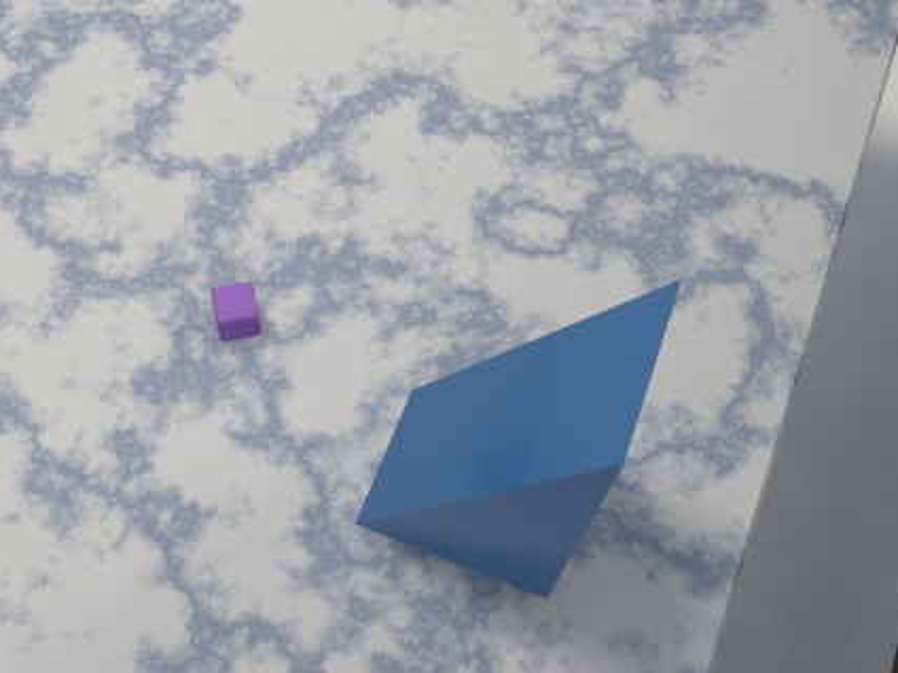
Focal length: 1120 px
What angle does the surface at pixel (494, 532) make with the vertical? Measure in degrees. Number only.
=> 0
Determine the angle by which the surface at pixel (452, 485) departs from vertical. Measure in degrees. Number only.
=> 29
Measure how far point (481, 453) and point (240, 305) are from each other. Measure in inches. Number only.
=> 5.3
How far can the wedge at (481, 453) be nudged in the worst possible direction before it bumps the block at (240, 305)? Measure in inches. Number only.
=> 2.6
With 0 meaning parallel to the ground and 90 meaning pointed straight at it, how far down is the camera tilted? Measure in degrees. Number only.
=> 62
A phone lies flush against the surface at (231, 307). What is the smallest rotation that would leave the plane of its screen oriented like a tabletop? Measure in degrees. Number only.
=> 1
